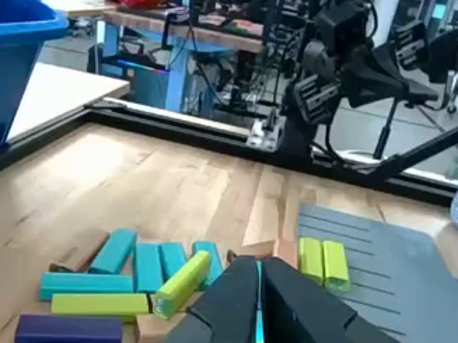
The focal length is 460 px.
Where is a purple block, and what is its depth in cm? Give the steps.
Pixel: (59, 332)
Opposite edges: (17, 331), (121, 335)
Size in pixels = √((121 − 17)² + (335 − 331)²) = 104 px
Real size ≈ 7.2 cm
Depth = focal length × real size ÷ size in pixels = 460 × 7.2 ÷ 104 = 31.8 cm
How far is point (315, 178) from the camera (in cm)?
74.3
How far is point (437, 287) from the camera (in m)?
0.498
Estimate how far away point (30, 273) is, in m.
0.389
